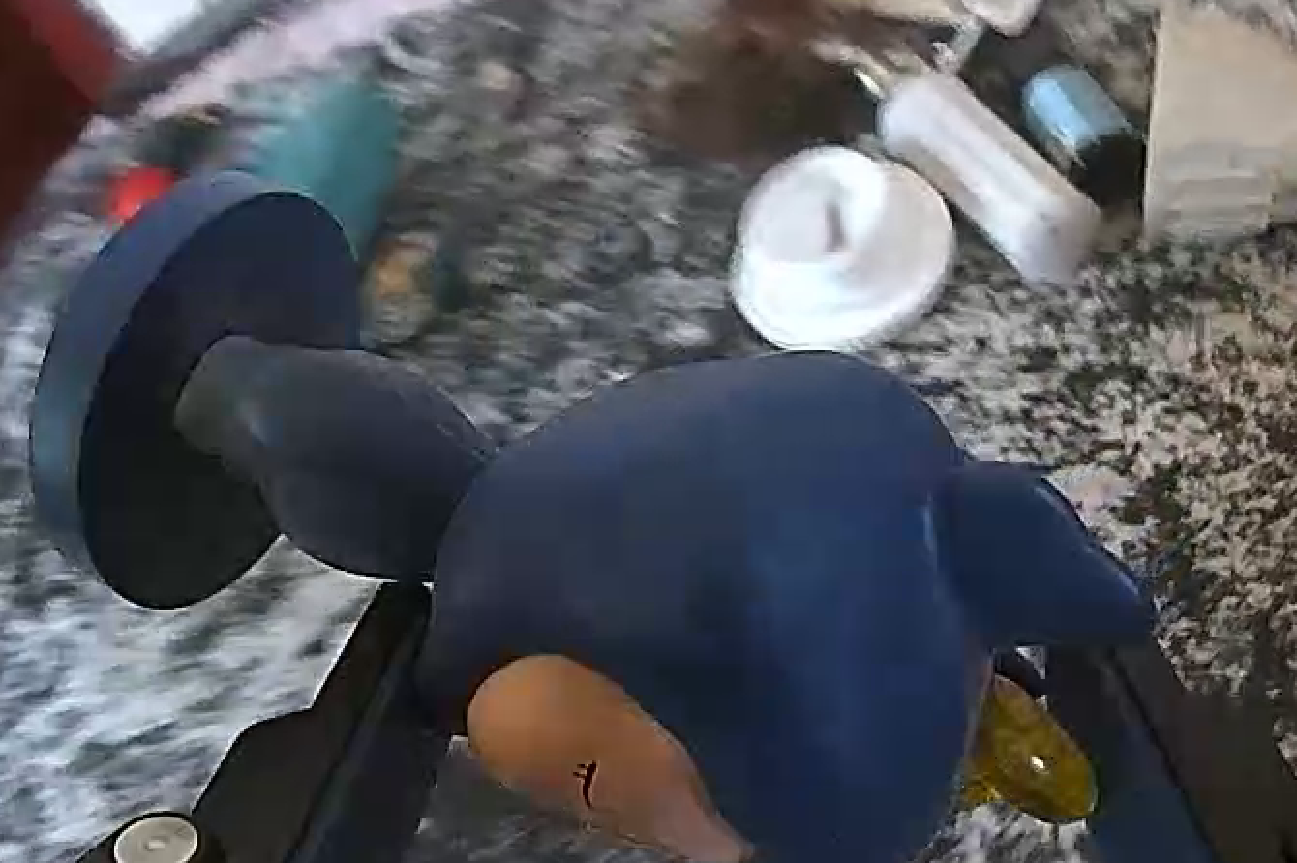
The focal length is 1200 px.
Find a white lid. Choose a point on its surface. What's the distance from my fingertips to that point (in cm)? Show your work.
Where the fingertips would meet: at (762, 638), depth: about 12.9 cm
White lid: at (837, 237), depth: about 31.9 cm
Forward = object depth - fingertip depth = 31.9 - 12.9 = 19.0 cm
Right of the fingertips: about 2.1 cm
Down from the fingertips: about -5.5 cm
Straight-line distance = sqrt(forward^2 + right^2 + down^2) = sqrt(19.0^2 + 2.1^2 + (-5.5)^2) = 19.9 cm
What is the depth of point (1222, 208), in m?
0.28
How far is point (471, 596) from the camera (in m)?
0.09
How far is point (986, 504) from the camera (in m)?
0.10
